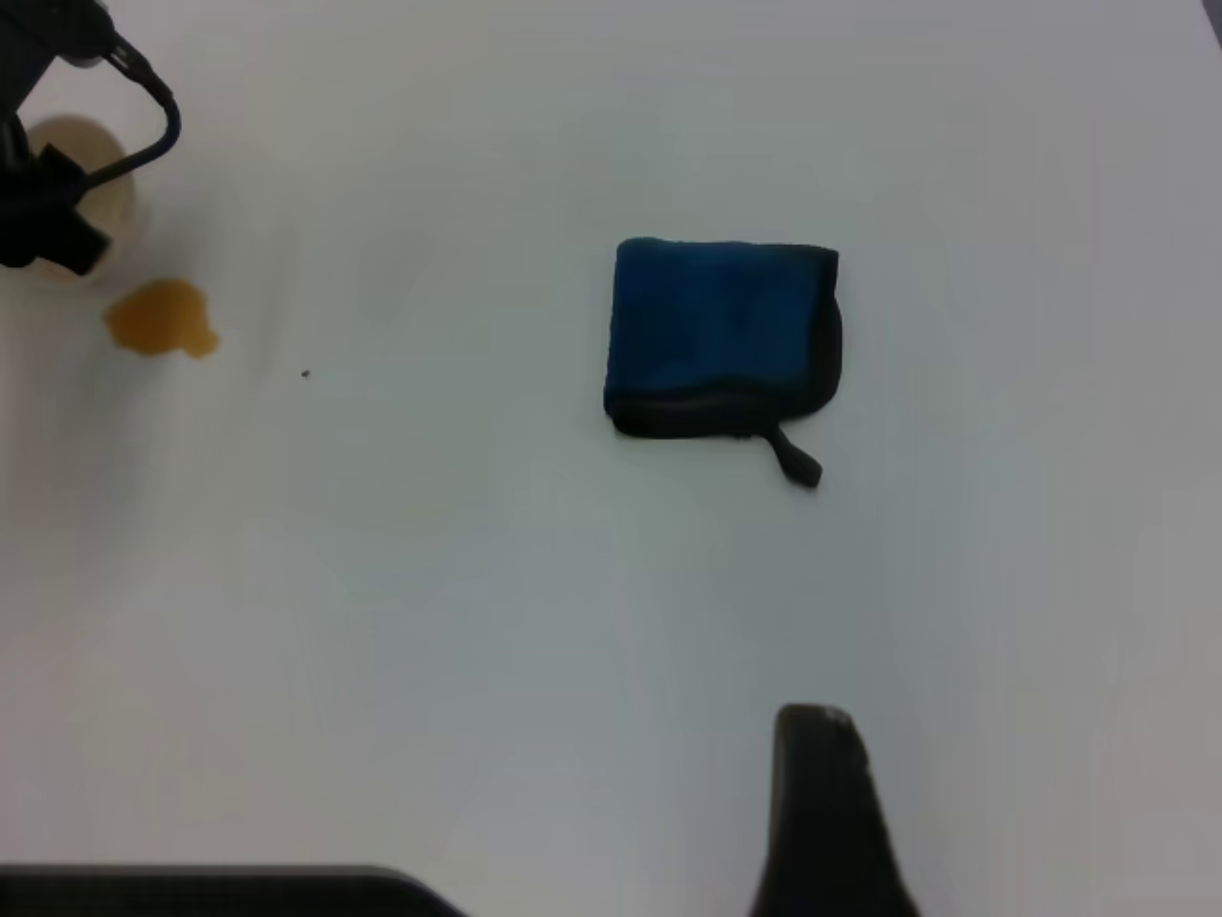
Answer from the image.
1. How wide must the gripper open to fit around the stain?
(A) 0.184 meters (B) 0.100 meters (C) 0.055 meters
C
2. In the actual world, the rag at (x=716, y=335) is how far from the stain at (x=163, y=318)?
(A) 0.487 meters (B) 0.291 meters
B
3. Camera distance of the stain?
(A) 0.929 meters (B) 1.403 meters (C) 0.616 meters (D) 0.408 meters
C
